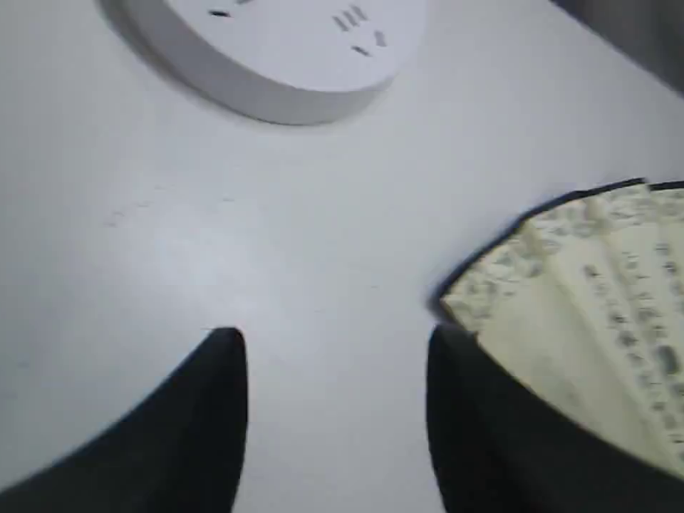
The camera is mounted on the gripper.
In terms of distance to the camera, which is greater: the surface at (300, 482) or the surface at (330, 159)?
surface at (330, 159)
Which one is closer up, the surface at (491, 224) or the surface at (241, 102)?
surface at (241, 102)
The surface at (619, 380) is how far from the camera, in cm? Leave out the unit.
32.5
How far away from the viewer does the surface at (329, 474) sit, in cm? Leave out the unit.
25.2
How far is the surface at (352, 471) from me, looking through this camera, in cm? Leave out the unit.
25.6
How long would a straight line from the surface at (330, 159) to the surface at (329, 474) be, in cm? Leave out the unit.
13.3
